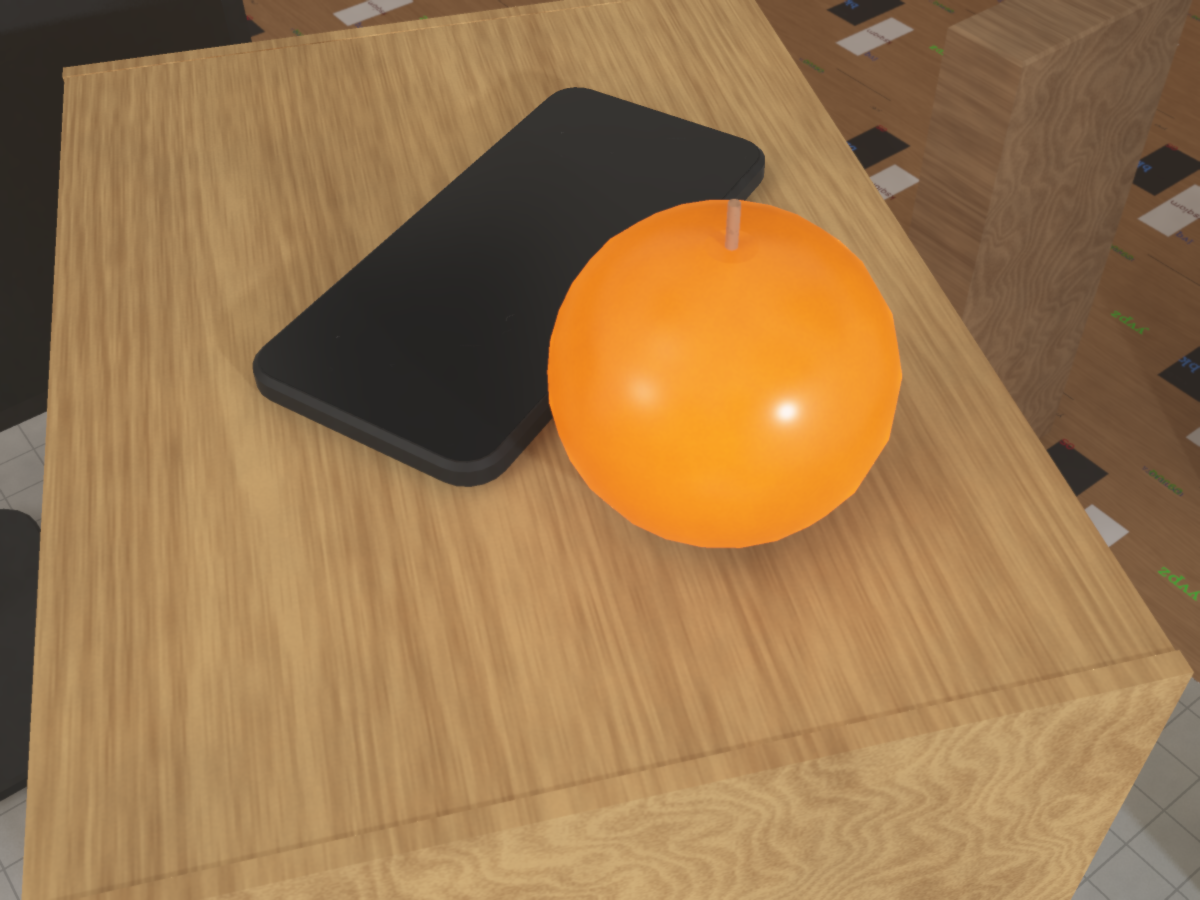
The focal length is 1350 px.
Hey, which is nearer the camera, the phone near (490, 284) or the spot at pixel (32, 522)?
a) the spot at pixel (32, 522) b) the phone near (490, 284)
b
Hey, which is nearer the camera, the spot at pixel (768, 738) or the spot at pixel (404, 120)?
a) the spot at pixel (404, 120) b) the spot at pixel (768, 738)
b
Hey, which is nearer the camera, the spot at pixel (685, 0) or the spot at pixel (913, 465)?
a) the spot at pixel (685, 0) b) the spot at pixel (913, 465)
b
What distance separates the spot at pixel (32, 522) from the phone near (490, 284)?
a) 87.9 cm b) 46.6 cm c) 165.8 cm
b
Give me the direct distance from the spot at pixel (828, 674) to the spot at pixel (768, 738).
a) 4.2 cm b) 2.0 cm
b
What's the range from the camera to the spot at pixel (828, 674)?
a) 27.4 cm b) 47.7 cm c) 15.8 cm
a
Give the depth of the spot at pixel (1020, 490) relative to the camera.
a) 19.5 cm b) 30.7 cm
b
